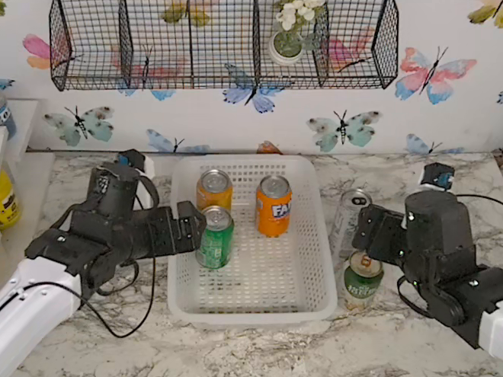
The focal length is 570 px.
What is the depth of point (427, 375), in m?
0.92
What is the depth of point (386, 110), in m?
1.18
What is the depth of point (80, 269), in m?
0.59
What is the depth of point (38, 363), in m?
0.94
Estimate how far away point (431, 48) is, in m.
1.08
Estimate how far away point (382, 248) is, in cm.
77.0
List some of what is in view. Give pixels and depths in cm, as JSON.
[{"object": "orange Fanta can", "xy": [273, 193], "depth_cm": 101.6}, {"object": "white stepped shelf unit", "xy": [17, 153], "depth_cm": 102.1}, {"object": "white flower vase", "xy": [299, 17], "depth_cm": 90.9}]
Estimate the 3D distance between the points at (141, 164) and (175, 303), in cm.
23.4
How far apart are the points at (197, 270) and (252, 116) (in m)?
0.35
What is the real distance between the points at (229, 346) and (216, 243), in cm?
17.4
